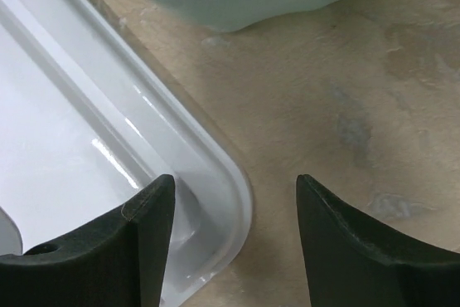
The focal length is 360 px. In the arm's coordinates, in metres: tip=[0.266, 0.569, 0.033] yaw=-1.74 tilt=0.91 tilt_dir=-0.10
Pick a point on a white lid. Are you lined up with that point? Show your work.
White lid: pixel (5, 131)
Going straight down, the gripper lands at: (237, 179)
Error right in the image: about -0.104 m
Error up in the image: about 0.022 m
Image right, in the arm's axes = (cos(yaw), sin(yaw)) = (cos(-1.74), sin(-1.74)) = (-0.168, -0.986)
Image up, in the arm's axes = (-sin(yaw), cos(yaw)) = (0.986, -0.168)
Move = error right * image right + error up * image up = -0.104 * (-0.168, -0.986) + 0.022 * (0.986, -0.168) = (0.039, 0.099) m
Target = tip + move = (0.266, 0.569) + (0.039, 0.099) = (0.305, 0.668) m
Length of the move = sqrt(0.039^2 + 0.099^2) = 0.106 m
Lined up (within 0.02 m)? 0.106 >= 0.02, so no
